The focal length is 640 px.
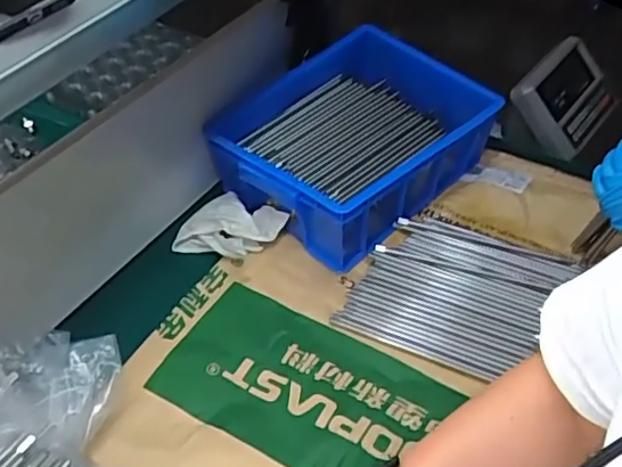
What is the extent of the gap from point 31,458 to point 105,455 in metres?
0.120

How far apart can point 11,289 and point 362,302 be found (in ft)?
1.629

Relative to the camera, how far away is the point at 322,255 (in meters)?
0.890

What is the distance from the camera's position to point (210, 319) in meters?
0.819

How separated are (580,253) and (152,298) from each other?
58.0 centimetres

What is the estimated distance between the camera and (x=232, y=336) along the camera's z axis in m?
0.803

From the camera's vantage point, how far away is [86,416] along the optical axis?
0.660m

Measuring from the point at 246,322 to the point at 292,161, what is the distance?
23.1 cm

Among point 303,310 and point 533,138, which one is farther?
point 533,138

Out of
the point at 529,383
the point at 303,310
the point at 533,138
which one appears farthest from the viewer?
the point at 533,138

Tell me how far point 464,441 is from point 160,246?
23.11 inches

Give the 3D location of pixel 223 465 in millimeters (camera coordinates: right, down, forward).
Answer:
(-92, 246, 683)

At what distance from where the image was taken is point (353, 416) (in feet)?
2.345

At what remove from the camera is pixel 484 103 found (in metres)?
0.931

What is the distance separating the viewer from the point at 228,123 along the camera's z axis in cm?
93.2

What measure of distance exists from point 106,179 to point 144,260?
12.3 centimetres

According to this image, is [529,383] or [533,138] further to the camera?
[533,138]

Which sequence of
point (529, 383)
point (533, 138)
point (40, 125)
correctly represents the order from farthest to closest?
point (533, 138), point (40, 125), point (529, 383)

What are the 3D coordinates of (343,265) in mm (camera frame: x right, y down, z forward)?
(44, 44, 882)

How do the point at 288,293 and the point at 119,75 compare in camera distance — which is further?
the point at 119,75

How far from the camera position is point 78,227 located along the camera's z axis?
89.9cm

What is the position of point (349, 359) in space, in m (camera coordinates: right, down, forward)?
(0.046, 0.152, 0.781)

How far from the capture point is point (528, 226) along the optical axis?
3.041ft
